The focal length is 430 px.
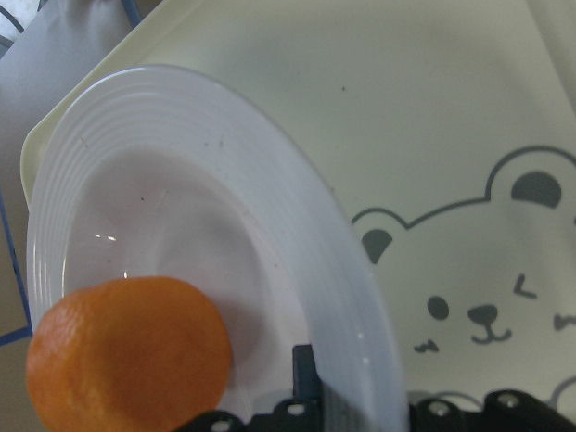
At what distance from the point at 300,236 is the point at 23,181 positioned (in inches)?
13.25

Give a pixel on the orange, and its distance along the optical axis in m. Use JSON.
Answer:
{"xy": [131, 356], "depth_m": 0.145}

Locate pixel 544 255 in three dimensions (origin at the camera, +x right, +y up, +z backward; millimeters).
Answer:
(99, -15, -166)

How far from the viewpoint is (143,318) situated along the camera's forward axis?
15.3cm

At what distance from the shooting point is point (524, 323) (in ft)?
0.562

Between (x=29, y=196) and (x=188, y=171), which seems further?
(x=29, y=196)

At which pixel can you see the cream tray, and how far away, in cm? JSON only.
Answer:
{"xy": [437, 117], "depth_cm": 18.3}

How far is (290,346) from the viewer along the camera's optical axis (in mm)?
166

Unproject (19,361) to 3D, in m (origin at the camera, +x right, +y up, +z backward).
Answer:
(-0.259, -0.140, -0.415)

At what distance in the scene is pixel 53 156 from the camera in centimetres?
18.9

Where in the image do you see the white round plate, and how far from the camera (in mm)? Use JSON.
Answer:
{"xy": [224, 153], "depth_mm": 133}

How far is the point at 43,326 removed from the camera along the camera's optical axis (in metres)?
0.155

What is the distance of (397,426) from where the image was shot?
10.5 cm

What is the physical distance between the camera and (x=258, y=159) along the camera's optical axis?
0.409ft

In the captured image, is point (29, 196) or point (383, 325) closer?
point (383, 325)

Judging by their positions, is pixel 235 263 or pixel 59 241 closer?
pixel 235 263

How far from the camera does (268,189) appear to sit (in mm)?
125

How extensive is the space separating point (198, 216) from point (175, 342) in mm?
50

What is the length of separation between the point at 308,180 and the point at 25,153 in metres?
0.338

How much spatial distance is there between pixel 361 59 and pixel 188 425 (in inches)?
6.50
